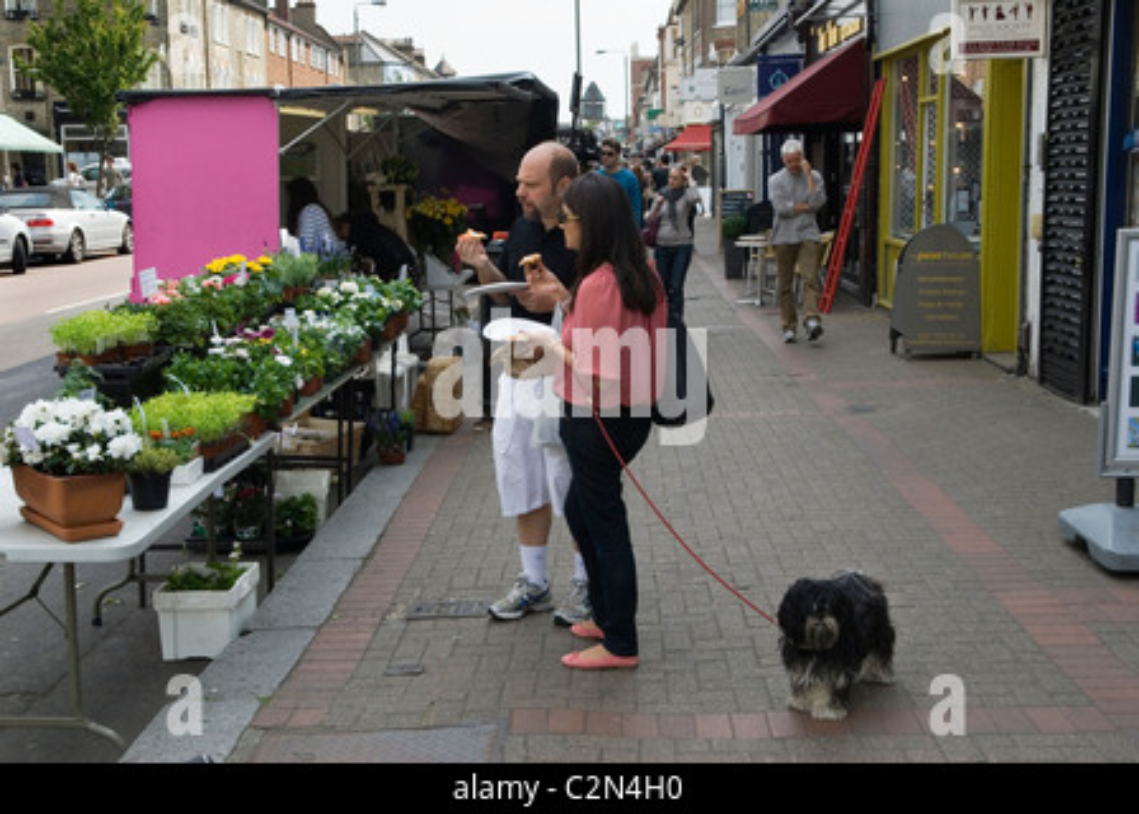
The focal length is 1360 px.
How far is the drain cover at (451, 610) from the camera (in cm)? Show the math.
Endpoints: (406, 611), (487, 608)
Real span ≈ 34.4 cm
Span in pixels = √((487 - 406)² + (611 - 608)²) = 81 px
Distance from the camera = focal length · real span / span in pixels = 1360 · 34.4 / 81 = 577.6 cm
